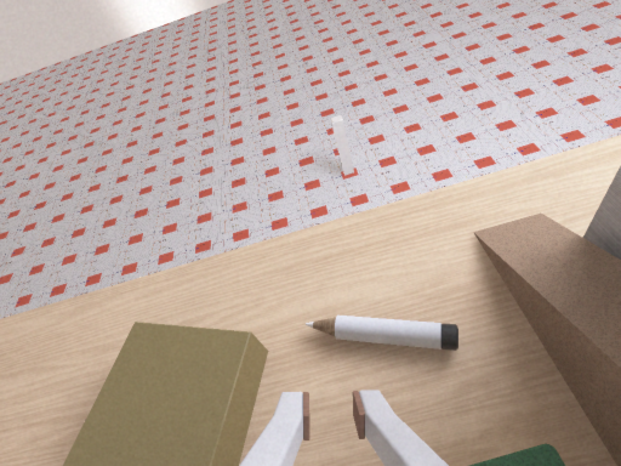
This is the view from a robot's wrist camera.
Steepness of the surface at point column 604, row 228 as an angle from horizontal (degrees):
90
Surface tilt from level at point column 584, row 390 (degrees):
90
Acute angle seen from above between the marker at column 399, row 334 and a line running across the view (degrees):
12
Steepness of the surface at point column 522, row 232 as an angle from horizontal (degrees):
25
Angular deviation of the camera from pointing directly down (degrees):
41
